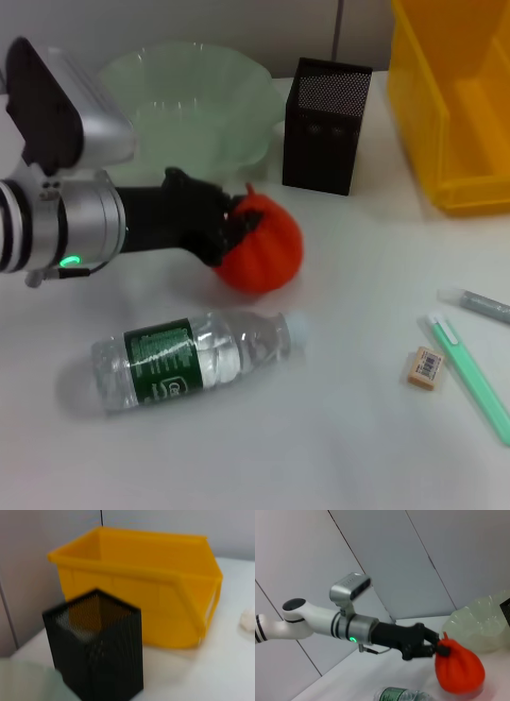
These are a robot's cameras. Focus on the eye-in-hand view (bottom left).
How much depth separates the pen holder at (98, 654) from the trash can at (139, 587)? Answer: 4.0 in
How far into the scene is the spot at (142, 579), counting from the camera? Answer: 13.8 in
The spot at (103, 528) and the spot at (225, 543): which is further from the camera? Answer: the spot at (225, 543)
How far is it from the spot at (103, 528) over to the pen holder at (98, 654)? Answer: 11.6 in
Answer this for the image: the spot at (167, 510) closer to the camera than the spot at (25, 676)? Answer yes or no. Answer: no
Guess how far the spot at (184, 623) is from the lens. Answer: 14.1 in
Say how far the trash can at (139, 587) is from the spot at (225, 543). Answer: 16.4 in
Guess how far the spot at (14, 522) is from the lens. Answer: 16.7 in
